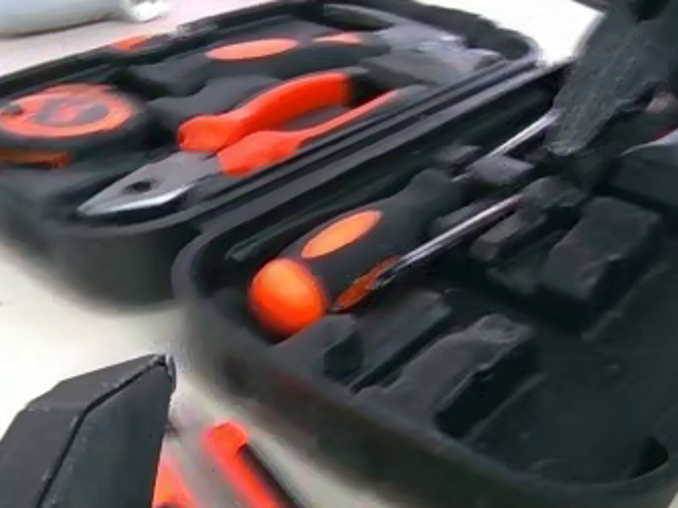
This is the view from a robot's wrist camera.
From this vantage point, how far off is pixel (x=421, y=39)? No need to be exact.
The range from the camera to pixel (x=421, y=39) is 38 centimeters.
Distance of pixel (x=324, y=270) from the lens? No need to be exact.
Along the camera's viewing axis, pixel (x=324, y=270) is 22 centimeters out.
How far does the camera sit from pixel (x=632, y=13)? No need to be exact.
The scene depth at pixel (x=632, y=13) is 28 centimeters.
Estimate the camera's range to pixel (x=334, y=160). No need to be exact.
The camera sees pixel (x=334, y=160) at a depth of 26 centimeters.
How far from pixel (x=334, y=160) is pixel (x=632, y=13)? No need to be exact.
The distance separating pixel (x=632, y=13) and pixel (x=334, y=160) is roughly 12 centimeters.
